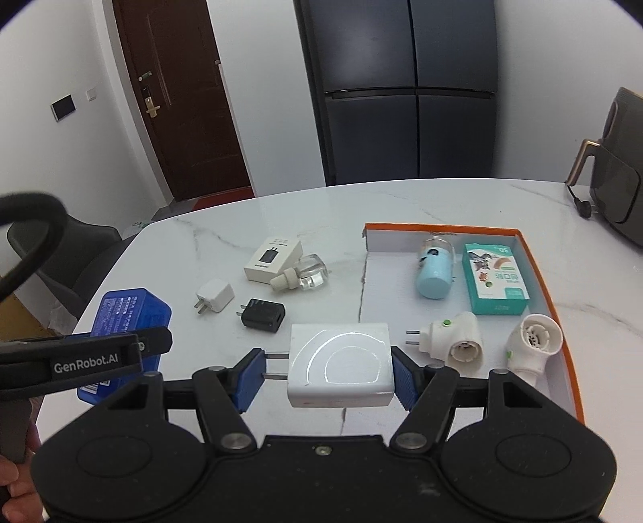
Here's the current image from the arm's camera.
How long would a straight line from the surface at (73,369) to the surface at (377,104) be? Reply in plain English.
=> From the surface at (73,369) to the surface at (377,104) it is 50.9 in.
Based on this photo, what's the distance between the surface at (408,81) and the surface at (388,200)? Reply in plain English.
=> The vector from the surface at (408,81) to the surface at (388,200) has a length of 33.3 in.
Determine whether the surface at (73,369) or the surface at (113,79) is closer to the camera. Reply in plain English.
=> From the camera's viewpoint, the closer of the surface at (73,369) and the surface at (113,79) is the surface at (73,369).
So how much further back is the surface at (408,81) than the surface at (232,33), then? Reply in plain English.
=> Compared with the surface at (232,33), the surface at (408,81) is farther from the lens by 6.1 in.
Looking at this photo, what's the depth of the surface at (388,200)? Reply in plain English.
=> Relative to the camera, the surface at (388,200) sits at a depth of 20.9 in.
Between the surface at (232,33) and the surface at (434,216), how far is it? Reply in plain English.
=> distance from the surface at (434,216) to the surface at (232,33) is roughly 42.2 in
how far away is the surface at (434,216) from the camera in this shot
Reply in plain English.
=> The camera is separated from the surface at (434,216) by 18.6 in.
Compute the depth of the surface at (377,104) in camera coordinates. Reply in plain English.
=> The distance between the camera and the surface at (377,104) comes out to 42.0 in.
